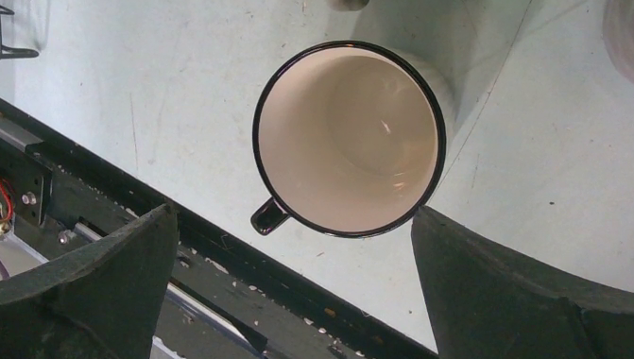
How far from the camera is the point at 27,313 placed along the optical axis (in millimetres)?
64

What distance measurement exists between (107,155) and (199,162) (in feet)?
0.348

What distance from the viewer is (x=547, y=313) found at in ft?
0.237

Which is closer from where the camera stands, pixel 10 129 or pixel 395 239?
pixel 395 239

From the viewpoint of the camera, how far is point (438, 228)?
125mm

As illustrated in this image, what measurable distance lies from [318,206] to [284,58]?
0.413 feet

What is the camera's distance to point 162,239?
0.129 m

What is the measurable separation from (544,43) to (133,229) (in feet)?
0.742

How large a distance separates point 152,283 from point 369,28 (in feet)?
0.664

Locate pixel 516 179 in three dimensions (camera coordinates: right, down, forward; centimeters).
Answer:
(11.9, 0.0, 24.9)

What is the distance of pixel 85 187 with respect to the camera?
1.276 feet

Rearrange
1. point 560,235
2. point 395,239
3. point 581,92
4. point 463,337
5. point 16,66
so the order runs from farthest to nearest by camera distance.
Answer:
point 16,66
point 395,239
point 560,235
point 581,92
point 463,337

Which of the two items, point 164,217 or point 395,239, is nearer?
point 164,217

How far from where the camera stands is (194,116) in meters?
0.323

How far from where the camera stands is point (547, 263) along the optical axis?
0.255 m

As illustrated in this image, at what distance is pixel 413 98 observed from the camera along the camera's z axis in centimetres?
25.1

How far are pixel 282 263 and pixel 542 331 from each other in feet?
0.888

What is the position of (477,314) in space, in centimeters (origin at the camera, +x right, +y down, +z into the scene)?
(3.8, 3.2, 9.9)

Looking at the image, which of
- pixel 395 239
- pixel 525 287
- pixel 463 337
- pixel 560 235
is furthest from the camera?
pixel 395 239

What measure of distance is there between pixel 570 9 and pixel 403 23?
0.284 ft

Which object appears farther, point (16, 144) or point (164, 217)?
point (16, 144)

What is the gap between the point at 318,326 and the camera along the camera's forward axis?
32.9cm

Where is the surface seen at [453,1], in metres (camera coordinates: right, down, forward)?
(0.078, -0.103, 0.235)
